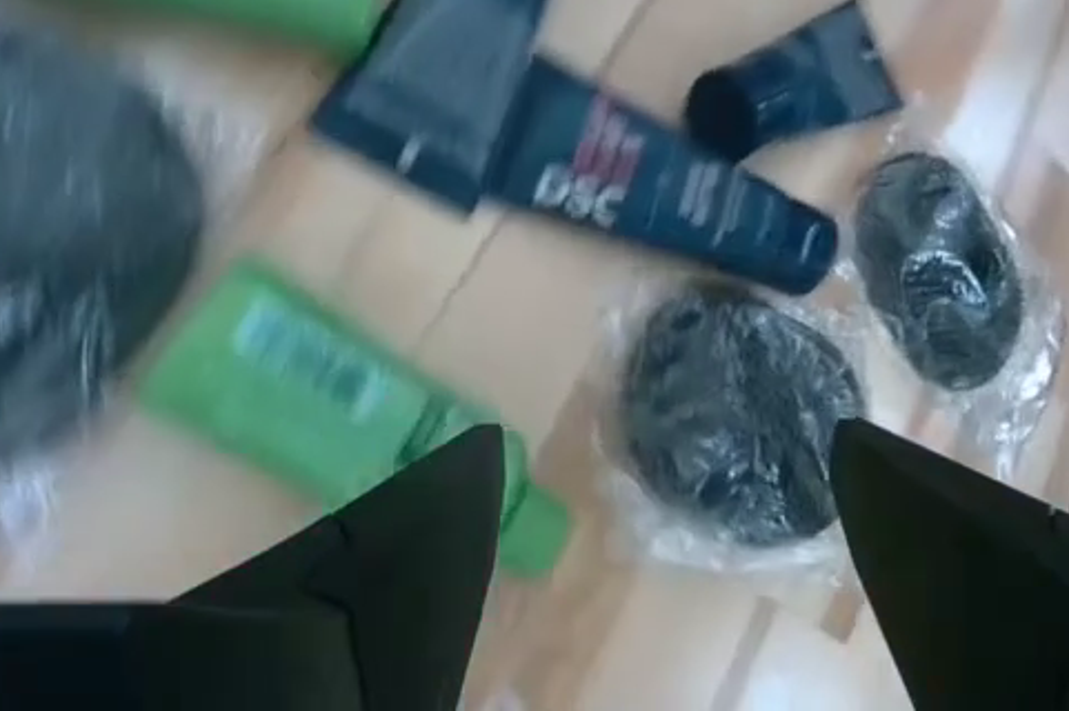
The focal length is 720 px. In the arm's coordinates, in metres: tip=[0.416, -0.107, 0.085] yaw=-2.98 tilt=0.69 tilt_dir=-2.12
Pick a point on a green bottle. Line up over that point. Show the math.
Green bottle: at (274, 378)
Spot straight below the gripper: (483, 439)
Offset right in the image ≈ -0.053 m
Offset up in the image ≈ 0.013 m
Image right, in the arm's axes = (cos(yaw), sin(yaw)) = (cos(-2.98), sin(-2.98)) = (-0.987, -0.161)
Image up, in the arm's axes = (-sin(yaw), cos(yaw)) = (0.161, -0.987)
Move = offset right × image right + offset up × image up = -0.053 × (-0.987, -0.161) + 0.013 × (0.161, -0.987) = (0.054, -0.004) m
Target = tip + move = (0.416, -0.107) + (0.054, -0.004) = (0.470, -0.111) m
Distance to move = √(0.054² + (-0.004)²) = 0.054 m
Lined up before the move (within 0.02 m)? 0.054 ≥ 0.02, so no
